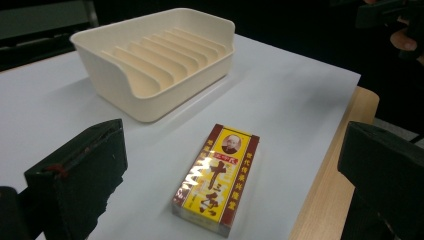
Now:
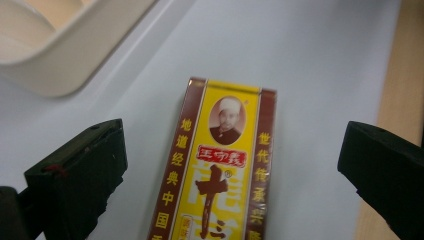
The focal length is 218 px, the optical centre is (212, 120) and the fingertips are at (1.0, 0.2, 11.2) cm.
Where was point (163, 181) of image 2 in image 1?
[194, 162]
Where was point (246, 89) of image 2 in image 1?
[244, 133]
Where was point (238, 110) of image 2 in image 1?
[238, 141]
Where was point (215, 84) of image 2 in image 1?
[228, 128]
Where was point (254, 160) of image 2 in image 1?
[242, 163]
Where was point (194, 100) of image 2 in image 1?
[216, 132]
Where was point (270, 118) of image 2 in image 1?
[254, 147]
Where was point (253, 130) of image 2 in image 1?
[244, 150]
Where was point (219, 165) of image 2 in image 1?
[223, 161]
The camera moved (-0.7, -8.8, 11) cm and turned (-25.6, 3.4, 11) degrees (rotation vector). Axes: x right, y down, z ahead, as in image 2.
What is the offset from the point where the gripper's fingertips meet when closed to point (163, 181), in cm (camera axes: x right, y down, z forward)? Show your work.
In image 1: (194, 162)
Lens distortion: small
Without the rotation = (194, 162) rotated by (25.6, -3.4, -11) degrees = (179, 67)
Parallax in y = 67 - 181 = -114 px
Pixels from centre = 67 - 120 = -53 px
Depth = (focal length * move down - pixels from centre * move ahead) / parallax = (218 * (-8.8) - (-53) * 11) / (-114) = (-1918.4 - (-583)) / (-114) = -1335.4 / (-114) = 11.7 cm
Right of the camera = (x - centre x) * depth / focal length = (163 - 212) * 11.7 / 218 = -2.6 cm
Down from the camera = (y - centre y) * depth / focal length = (181 - 120) * 11.7 / 218 = 3.3 cm
From the fingertips = (right, down, depth) - fingertips = (-2.6, 3.3, 11.7) - (1.0, 0.2, 11.2) = (-3.6, 3.1, 0.5) cm
Would closing now pinch that exact spot? no
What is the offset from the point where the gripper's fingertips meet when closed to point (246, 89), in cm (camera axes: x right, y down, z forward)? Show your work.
In image 1: (244, 133)
Lens distortion: small
Without the rotation = (244, 133) rotated by (25.6, -3.4, -11) degrees = (225, 26)
Parallax in y = 26 - 89 = -63 px
Pixels from centre = 26 - 120 = -94 px
Depth = (focal length * move down - pixels from centre * move ahead) / parallax = (218 * (-8.8) - (-94) * 11) / (-63) = (-1918.4 - (-1034)) / (-63) = -884.4 / (-63) = 14.0 cm
Right of the camera = (x - centre x) * depth / focal length = (246 - 212) * 14.0 / 218 = 2.2 cm
Down from the camera = (y - centre y) * depth / focal length = (89 - 120) * 14.0 / 218 = -2.0 cm
From the fingertips = (right, down, depth) - fingertips = (2.2, -2.0, 14.0) - (1.0, 0.2, 11.2) = (1.2, -2.2, 2.8) cm
Would closing now pinch that exact spot? no
